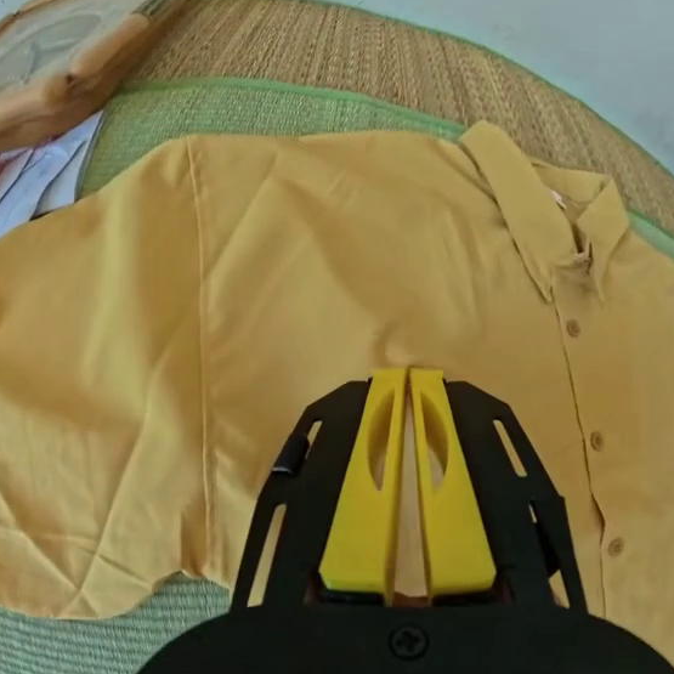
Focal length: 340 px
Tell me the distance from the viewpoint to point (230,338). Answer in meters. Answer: 0.23 meters
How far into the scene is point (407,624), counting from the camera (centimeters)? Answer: 4 centimeters
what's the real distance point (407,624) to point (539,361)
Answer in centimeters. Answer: 29 centimeters
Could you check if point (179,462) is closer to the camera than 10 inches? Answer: yes
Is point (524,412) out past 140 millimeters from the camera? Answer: yes
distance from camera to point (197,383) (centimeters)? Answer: 21 centimeters
